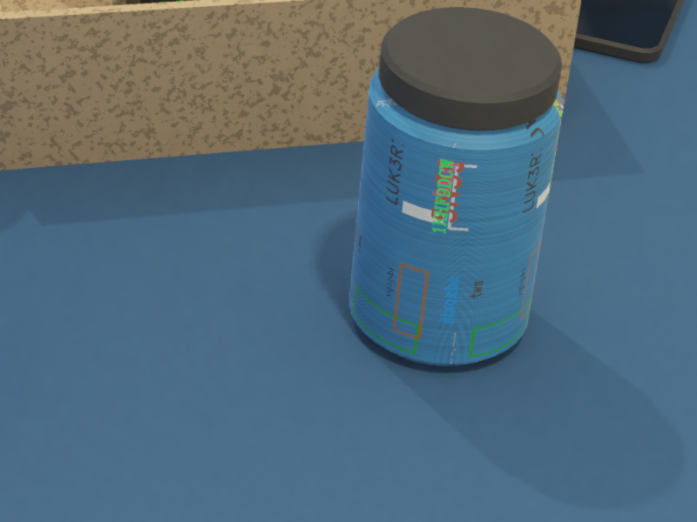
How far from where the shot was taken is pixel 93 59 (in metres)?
0.854

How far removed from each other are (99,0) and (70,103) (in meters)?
0.143

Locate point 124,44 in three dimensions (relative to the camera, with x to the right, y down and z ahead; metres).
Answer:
(-0.095, -0.091, 0.853)

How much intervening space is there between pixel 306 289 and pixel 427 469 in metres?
0.114

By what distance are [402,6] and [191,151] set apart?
0.372 feet

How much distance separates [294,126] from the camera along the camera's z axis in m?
0.901

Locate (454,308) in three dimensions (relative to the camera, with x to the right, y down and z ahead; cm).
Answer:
(4.0, 1.8, 76.6)

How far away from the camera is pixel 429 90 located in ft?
2.354

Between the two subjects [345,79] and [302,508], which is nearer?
[302,508]

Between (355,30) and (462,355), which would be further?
(355,30)

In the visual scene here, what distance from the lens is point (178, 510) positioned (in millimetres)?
715

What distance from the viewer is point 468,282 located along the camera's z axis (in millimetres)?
759

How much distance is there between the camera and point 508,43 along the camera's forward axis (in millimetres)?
746

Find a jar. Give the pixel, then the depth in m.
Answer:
(455, 184), 0.732 m

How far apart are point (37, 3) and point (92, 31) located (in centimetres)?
15.0

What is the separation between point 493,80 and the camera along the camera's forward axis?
0.724 meters

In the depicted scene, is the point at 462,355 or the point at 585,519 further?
the point at 462,355

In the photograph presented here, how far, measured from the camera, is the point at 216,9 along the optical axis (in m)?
0.854
